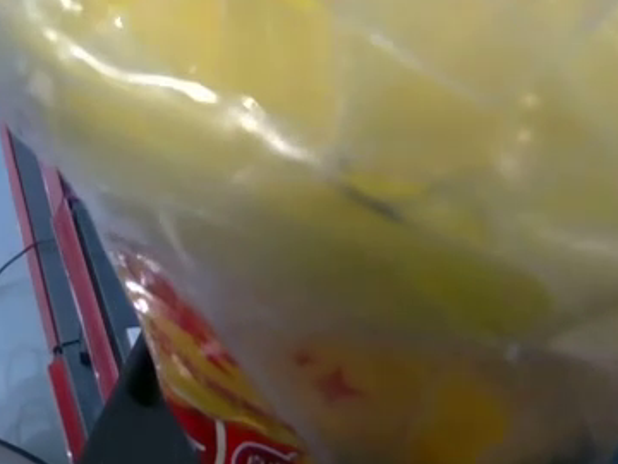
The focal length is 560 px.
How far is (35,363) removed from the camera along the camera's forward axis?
3.430ft

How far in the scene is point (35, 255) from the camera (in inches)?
44.41

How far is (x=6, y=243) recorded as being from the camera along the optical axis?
118.1 cm

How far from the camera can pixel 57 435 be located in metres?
0.971
